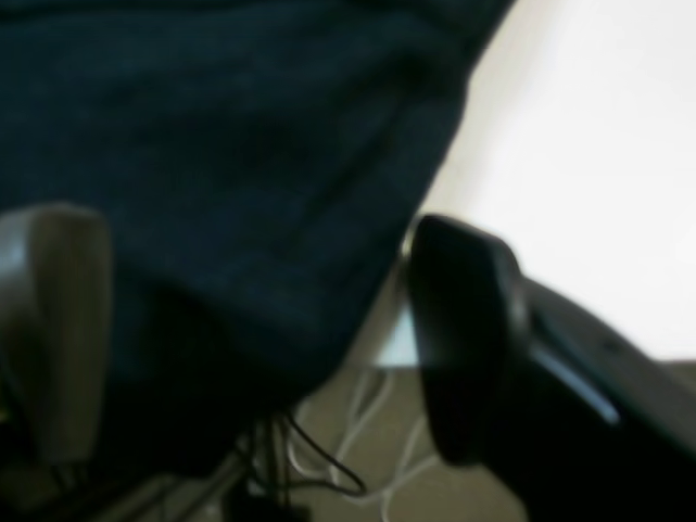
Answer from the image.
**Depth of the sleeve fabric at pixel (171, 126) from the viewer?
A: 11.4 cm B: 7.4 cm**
A

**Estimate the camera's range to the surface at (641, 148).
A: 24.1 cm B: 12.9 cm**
B

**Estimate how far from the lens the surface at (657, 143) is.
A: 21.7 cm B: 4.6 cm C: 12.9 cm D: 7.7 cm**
C

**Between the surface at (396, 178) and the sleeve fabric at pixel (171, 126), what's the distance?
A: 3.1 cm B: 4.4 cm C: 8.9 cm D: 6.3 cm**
B

